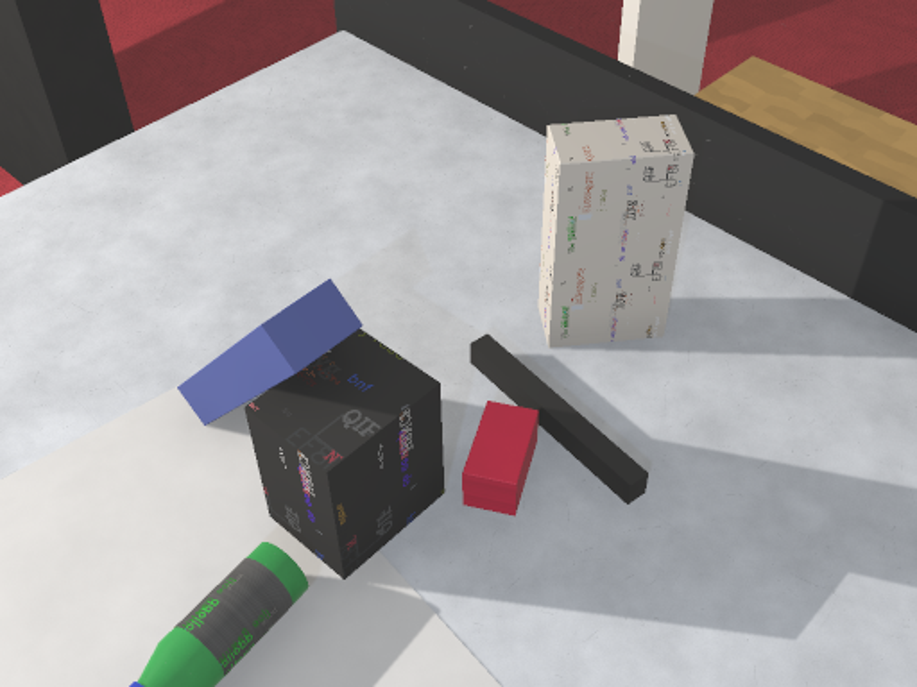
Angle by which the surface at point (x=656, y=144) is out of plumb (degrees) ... 90
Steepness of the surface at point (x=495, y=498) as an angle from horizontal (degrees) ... 90
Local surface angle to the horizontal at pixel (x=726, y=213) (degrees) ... 90
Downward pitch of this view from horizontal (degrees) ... 45
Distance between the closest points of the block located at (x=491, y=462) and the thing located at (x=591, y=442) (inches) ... 0.5
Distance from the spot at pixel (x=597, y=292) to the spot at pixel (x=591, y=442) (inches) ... 4.9
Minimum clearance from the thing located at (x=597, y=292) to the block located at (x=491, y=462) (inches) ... 3.8
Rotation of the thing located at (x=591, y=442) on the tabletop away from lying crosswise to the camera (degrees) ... 52
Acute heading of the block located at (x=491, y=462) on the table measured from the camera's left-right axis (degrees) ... 74
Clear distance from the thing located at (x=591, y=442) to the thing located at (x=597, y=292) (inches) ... 1.6
